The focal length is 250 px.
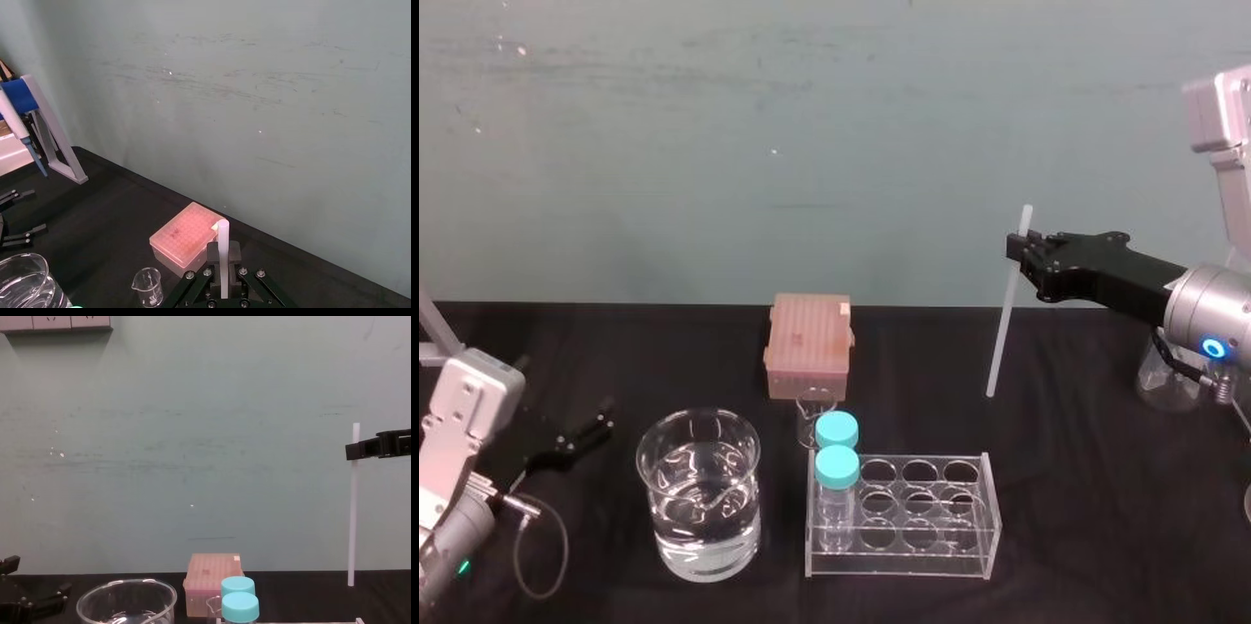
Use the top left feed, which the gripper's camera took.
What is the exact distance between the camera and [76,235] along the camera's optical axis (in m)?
0.516

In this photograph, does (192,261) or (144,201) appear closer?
(192,261)

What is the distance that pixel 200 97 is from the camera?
2.589 feet

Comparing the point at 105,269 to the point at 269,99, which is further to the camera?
the point at 269,99

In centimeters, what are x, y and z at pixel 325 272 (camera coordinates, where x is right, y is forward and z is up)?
(19.3, 41.2, -18.8)

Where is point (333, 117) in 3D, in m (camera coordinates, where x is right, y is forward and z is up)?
(0.289, 0.581, 0.093)

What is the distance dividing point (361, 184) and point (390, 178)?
6.5cm

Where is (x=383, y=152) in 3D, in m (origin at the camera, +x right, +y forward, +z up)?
(0.387, 0.552, 0.014)

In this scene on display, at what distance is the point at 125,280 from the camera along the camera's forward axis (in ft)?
1.393

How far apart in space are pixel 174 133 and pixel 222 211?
36.3 cm

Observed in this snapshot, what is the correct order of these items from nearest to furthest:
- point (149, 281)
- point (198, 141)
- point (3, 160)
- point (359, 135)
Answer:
point (149, 281), point (359, 135), point (198, 141), point (3, 160)

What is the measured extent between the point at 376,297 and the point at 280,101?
44.6cm

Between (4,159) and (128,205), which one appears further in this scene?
(4,159)

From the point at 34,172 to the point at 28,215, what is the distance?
197 millimetres

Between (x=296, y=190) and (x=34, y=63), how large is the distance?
1507 millimetres

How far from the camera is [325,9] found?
0.491 m

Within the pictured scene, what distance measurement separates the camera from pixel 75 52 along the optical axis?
3.583ft

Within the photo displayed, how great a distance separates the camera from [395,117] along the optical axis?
508mm

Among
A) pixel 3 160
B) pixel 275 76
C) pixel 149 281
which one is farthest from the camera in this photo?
pixel 3 160

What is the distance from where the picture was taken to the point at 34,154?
561mm

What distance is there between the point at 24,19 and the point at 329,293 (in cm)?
161.7

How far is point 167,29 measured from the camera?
739mm

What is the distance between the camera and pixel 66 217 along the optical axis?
562mm
